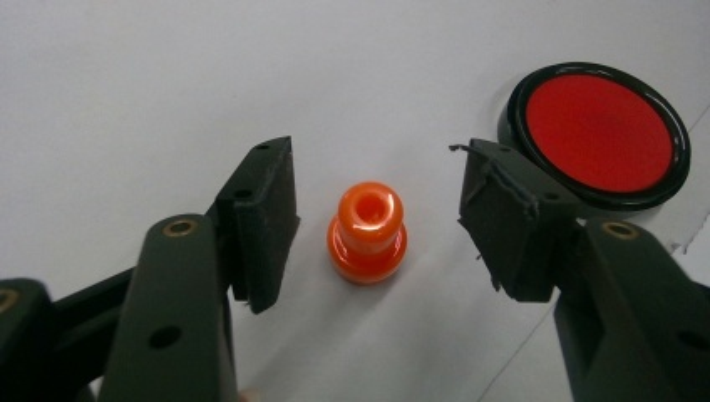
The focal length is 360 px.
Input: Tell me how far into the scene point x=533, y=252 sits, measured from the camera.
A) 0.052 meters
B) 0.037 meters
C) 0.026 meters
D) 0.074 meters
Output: D)
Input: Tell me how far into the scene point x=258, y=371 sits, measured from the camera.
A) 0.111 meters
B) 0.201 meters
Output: A)
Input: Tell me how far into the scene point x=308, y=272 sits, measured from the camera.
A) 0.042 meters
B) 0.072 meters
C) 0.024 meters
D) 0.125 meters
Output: D)
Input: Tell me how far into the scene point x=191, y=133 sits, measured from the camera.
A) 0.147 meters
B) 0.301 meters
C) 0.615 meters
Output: A)
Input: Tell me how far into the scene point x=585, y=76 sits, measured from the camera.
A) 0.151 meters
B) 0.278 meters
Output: A)
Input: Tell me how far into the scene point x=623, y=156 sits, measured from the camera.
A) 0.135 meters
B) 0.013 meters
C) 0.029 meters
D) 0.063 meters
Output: A)
